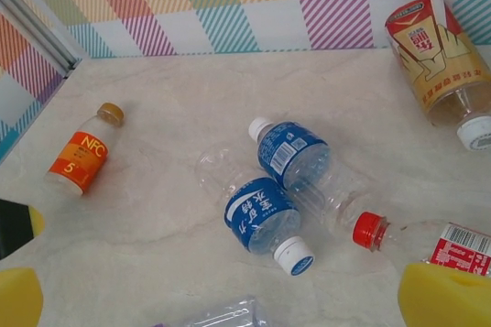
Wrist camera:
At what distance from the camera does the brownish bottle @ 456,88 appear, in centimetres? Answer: Somewhere near 32.6 cm.
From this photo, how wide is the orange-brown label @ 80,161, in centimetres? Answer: About 5.8 cm, judging by the image.
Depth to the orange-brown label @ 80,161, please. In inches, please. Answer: It's roughly 20.1 in from the lens.
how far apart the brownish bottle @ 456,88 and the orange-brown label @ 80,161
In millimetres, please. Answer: Looks like 457 mm.
